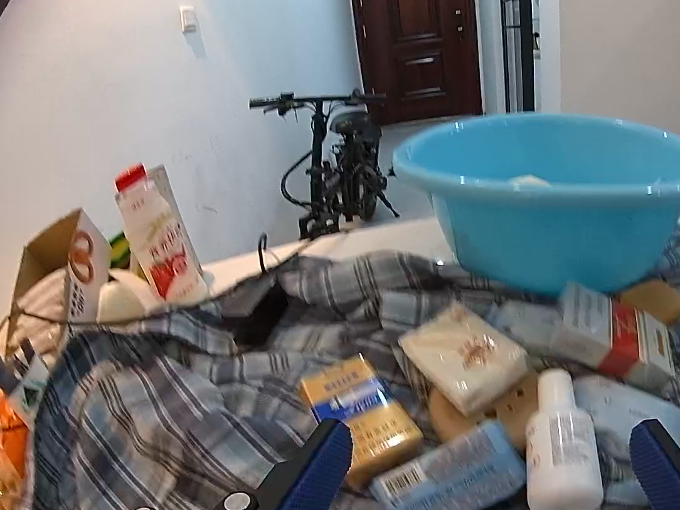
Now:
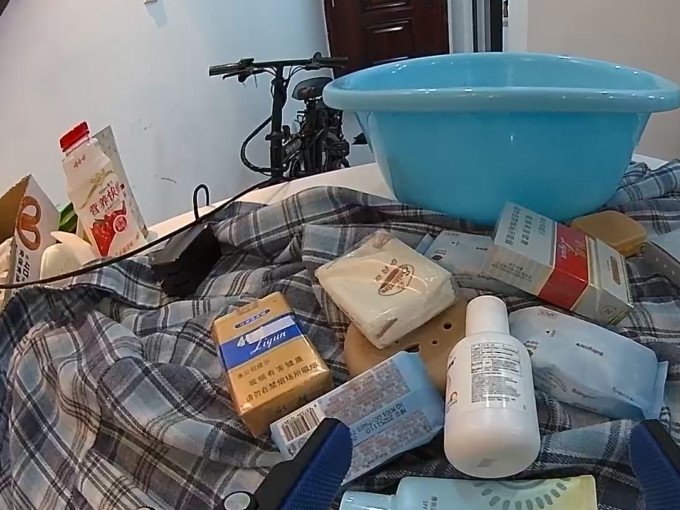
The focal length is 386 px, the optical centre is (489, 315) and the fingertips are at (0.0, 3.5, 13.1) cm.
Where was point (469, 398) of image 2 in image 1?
[550, 462]
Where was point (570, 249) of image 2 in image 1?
[624, 327]
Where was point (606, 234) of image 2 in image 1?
[652, 306]
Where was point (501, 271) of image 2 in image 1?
[567, 348]
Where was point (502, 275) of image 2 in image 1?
[568, 350]
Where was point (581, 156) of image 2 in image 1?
[632, 240]
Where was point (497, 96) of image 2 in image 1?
[558, 195]
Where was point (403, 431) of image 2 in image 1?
[492, 486]
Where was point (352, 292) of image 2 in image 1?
[437, 364]
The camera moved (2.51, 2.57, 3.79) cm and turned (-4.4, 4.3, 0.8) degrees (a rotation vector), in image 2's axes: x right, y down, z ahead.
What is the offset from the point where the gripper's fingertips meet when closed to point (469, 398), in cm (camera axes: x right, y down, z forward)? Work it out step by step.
In image 1: (550, 462)
Lens distortion: too large to triangulate
Depth by eye ≈ 14.7 cm
Right of the camera = (x − centre x) × depth / focal length = (469 − 489) × 14.7 / 386 = -0.8 cm
Down from the camera = (y − centre y) × depth / focal length = (398 − 315) × 14.7 / 386 = 3.2 cm
From the fingertips = (right, down, depth) − fingertips = (-0.8, 3.2, 14.7) − (0.0, 3.5, 13.1) = (-0.8, -0.3, 1.6) cm
Between the fingers? no
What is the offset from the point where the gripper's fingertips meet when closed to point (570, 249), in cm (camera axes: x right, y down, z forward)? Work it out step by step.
In image 1: (624, 327)
Lens distortion: small
Without the rotation = (624, 327) rotated by (4.4, -4.3, -0.8) degrees = (592, 296)
Disparity in y = 296 − 249 = 47 px
Pixels from centre = 296 − 315 = -19 px
Depth = (focal length × move down − pixels from centre × move ahead) / disparity = (386 × 2.57 − (-19) × 3.79) / 47 = (992.02 − (-72.01)) / 47 = 1064.03 / 47 = 22.6 cm
Right of the camera = (x − centre x) × depth / focal length = (570 − 489) × 22.6 / 386 = 4.7 cm
Down from the camera = (y − centre y) × depth / focal length = (249 − 315) × 22.6 / 386 = -3.9 cm
From the fingertips = (right, down, depth) − fingertips = (4.7, -3.9, 22.6) − (0.0, 3.5, 13.1) = (4.7, -7.4, 9.5) cm
Between the fingers? no
